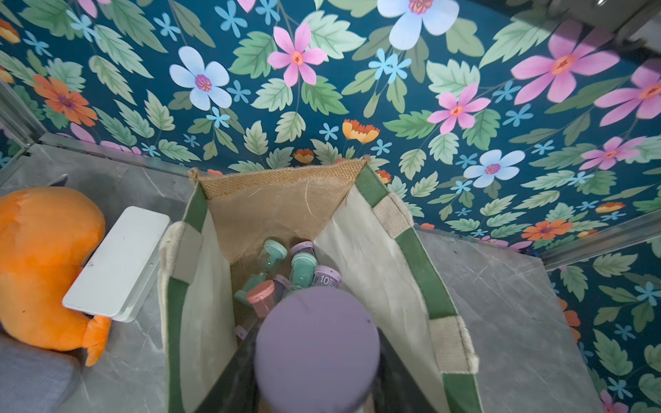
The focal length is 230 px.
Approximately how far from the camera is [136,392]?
0.964ft

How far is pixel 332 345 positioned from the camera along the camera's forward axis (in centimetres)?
7.4

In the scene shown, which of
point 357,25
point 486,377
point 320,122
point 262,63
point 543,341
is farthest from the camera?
point 543,341

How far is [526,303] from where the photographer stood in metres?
0.50

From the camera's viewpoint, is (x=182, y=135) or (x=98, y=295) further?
(x=182, y=135)

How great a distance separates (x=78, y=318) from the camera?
28.9 cm

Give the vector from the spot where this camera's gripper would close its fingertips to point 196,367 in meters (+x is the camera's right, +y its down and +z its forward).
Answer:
(-0.098, 0.068, 0.088)

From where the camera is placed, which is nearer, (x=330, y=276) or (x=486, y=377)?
(x=330, y=276)

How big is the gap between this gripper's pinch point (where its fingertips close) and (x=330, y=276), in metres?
0.25

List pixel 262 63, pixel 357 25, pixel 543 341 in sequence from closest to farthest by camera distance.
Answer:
pixel 357 25 < pixel 262 63 < pixel 543 341

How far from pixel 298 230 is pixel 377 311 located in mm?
175

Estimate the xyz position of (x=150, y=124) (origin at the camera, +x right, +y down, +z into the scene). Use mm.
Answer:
(-305, -140, 415)

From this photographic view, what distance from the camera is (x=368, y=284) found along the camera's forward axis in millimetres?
300

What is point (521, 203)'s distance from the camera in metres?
0.47

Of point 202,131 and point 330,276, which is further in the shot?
point 202,131

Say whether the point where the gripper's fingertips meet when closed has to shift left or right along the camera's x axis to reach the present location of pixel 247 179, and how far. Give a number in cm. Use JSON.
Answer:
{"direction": "left", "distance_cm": 6.7}

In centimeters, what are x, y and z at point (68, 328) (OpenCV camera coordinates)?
(-30.7, 13.9, 28.0)

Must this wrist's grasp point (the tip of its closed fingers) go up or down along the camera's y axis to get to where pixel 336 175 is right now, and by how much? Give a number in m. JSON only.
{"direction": "up", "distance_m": 0.084}

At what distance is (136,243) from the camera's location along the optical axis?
329mm

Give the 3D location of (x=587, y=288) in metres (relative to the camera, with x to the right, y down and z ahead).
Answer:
(0.618, 0.175, 0.531)

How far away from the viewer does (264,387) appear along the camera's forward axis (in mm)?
68

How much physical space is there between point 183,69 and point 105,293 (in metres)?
0.30

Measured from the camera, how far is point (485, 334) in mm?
447

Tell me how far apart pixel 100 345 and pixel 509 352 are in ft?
2.18

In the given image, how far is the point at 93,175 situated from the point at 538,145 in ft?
2.49

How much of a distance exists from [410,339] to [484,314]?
0.35 m

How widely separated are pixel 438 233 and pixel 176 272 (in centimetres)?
55.0
